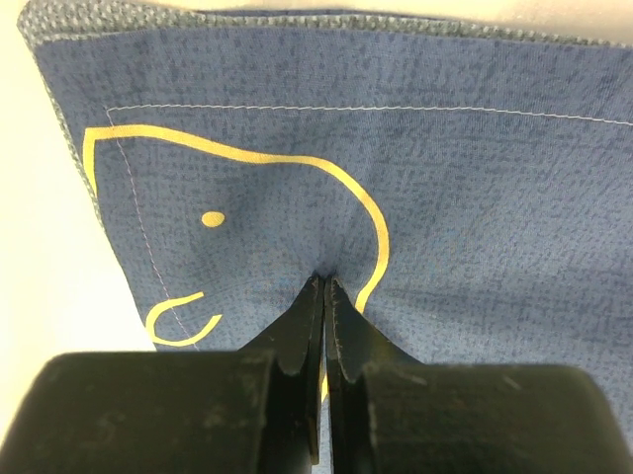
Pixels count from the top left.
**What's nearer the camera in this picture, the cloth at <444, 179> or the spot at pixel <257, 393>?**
the spot at pixel <257, 393>

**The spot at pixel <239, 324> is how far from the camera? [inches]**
about 6.4 inches

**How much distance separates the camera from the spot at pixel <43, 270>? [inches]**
about 5.9 inches

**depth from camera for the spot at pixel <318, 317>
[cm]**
about 10.3 centimetres

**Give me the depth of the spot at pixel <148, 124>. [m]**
about 0.119 metres

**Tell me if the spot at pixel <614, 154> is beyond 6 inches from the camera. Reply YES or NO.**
NO

